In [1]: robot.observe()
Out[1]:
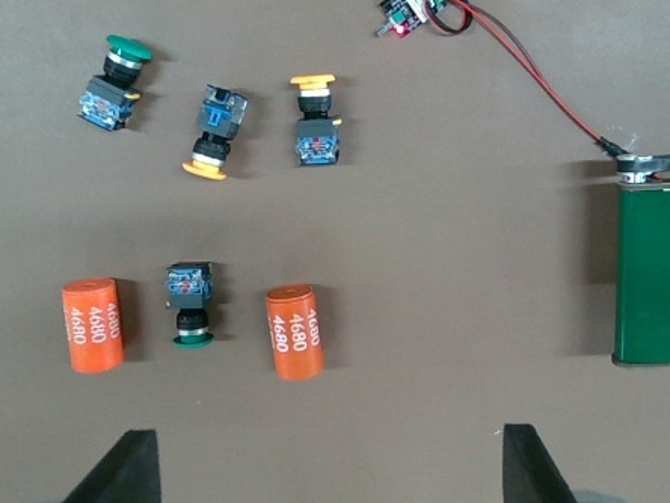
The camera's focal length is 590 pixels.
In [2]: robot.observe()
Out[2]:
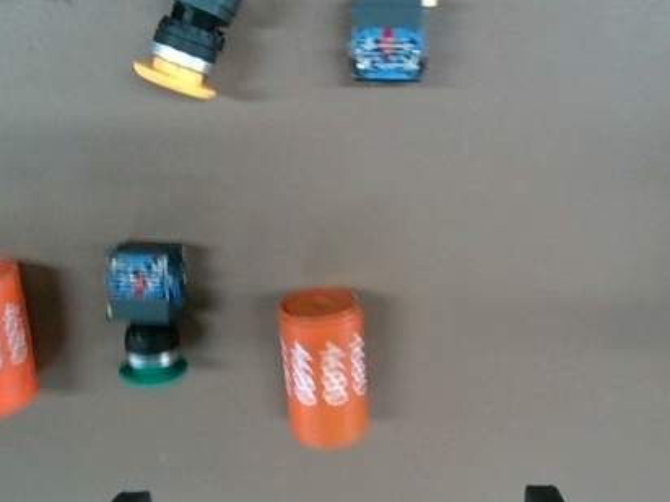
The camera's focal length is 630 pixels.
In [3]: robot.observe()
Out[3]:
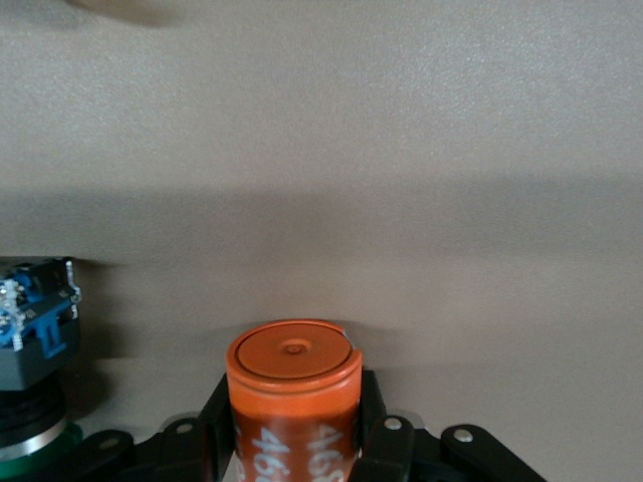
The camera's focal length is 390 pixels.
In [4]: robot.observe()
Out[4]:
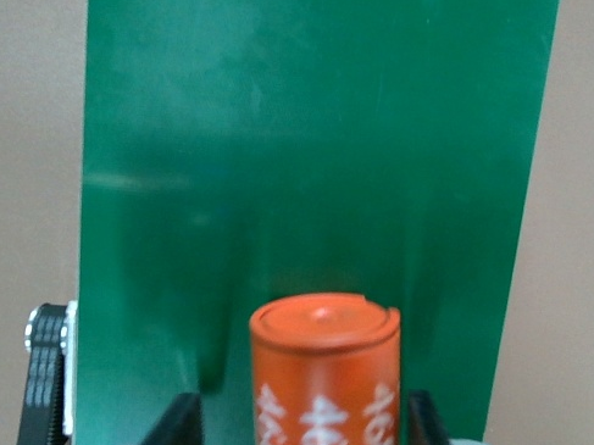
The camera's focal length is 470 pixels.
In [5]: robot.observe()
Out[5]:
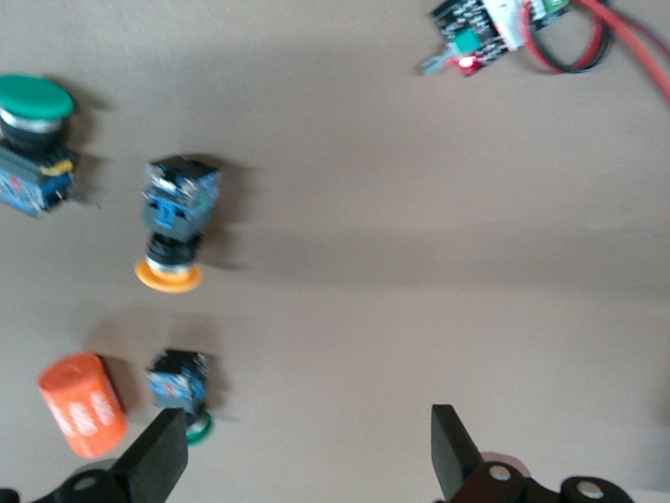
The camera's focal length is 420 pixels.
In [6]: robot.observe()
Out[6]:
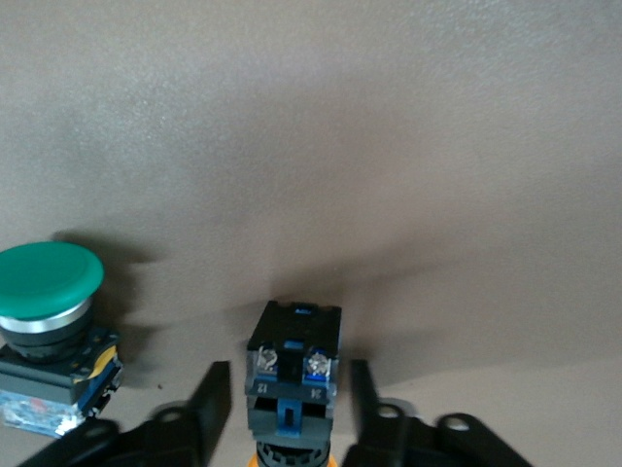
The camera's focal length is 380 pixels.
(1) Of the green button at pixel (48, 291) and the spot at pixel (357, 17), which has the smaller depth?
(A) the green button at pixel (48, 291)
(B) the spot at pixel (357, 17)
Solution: B
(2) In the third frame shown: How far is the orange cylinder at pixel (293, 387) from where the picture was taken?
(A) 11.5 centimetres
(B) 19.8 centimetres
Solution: A
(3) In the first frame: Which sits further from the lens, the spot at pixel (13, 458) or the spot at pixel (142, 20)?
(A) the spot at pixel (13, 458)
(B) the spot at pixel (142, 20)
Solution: A
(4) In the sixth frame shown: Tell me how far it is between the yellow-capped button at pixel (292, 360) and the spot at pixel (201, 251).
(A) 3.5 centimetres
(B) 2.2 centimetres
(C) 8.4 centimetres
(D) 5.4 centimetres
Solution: D
